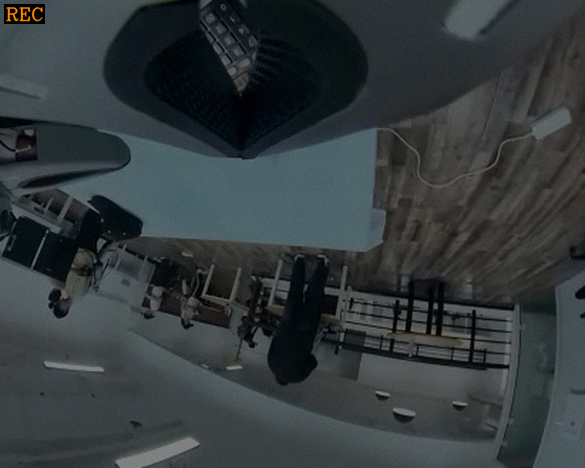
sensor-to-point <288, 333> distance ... 2.19 metres
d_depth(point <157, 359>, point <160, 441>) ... 1.64 metres
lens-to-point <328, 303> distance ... 3.75 metres
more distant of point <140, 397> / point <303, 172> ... point <140, 397>
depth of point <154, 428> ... 2.21 metres
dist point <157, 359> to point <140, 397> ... 0.96 metres
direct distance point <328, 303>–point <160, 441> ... 3.78 metres
